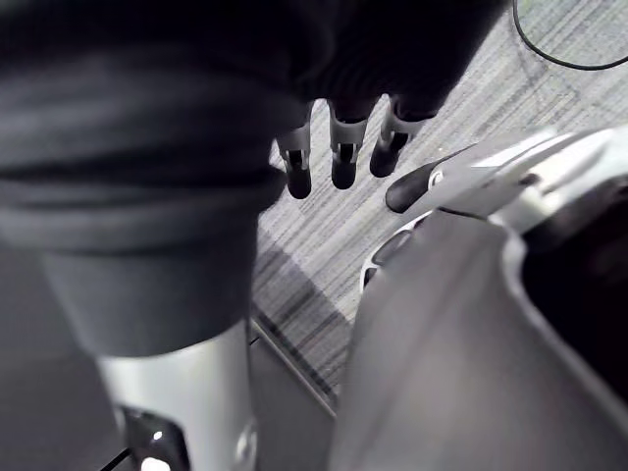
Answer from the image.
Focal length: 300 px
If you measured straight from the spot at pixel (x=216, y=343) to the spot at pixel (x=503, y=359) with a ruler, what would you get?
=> ~7.1 cm.
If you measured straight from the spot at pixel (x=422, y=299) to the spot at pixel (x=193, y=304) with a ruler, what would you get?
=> ~8.6 cm.
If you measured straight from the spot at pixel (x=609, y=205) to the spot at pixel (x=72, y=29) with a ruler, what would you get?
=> ~14.8 cm.
